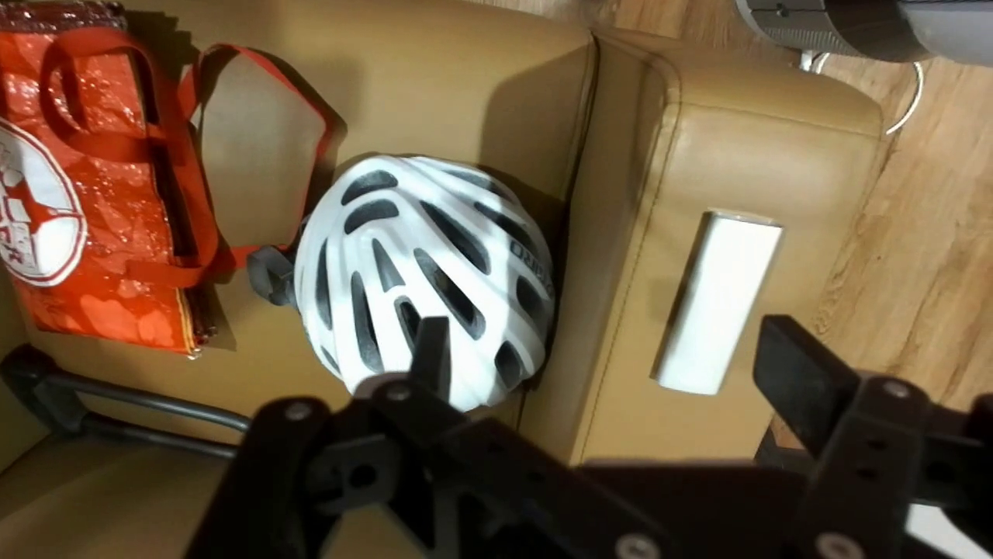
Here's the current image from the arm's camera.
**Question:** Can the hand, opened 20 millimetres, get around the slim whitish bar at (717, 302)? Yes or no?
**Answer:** No.

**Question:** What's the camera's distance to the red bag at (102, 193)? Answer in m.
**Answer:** Roughly 0.477 metres.

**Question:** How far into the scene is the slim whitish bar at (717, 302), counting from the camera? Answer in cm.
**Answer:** Roughly 27.0 centimetres.

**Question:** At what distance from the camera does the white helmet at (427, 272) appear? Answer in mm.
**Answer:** Roughly 406 millimetres.

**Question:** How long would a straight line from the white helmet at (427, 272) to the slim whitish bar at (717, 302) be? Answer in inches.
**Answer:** Roughly 8.1 inches.

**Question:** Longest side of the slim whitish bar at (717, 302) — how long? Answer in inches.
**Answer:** Roughly 3.8 inches.

